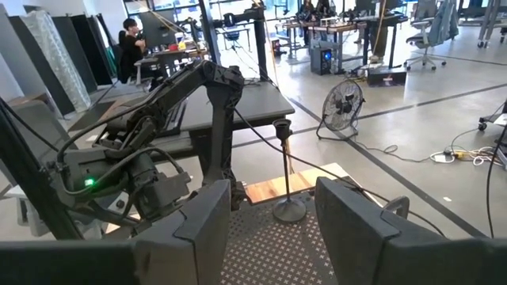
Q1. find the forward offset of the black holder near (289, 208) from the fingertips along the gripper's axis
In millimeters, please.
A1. around 343 mm

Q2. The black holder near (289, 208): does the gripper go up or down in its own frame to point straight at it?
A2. down

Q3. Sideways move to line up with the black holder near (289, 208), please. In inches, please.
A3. 2.6 in to the right

